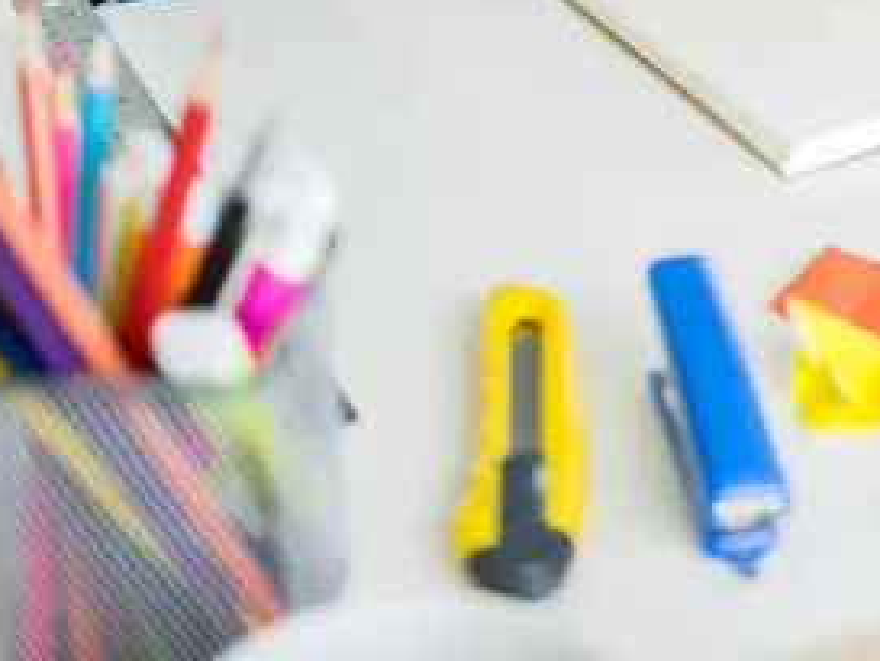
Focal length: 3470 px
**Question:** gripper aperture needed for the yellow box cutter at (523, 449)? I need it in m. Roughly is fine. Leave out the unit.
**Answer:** 0.03

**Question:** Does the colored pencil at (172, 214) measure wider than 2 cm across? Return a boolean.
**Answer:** False

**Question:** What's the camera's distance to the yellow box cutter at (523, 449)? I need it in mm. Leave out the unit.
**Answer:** 1187

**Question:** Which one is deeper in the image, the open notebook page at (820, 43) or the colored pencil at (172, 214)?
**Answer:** open notebook page

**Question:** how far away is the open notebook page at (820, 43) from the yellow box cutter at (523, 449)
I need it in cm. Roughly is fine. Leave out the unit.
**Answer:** 33

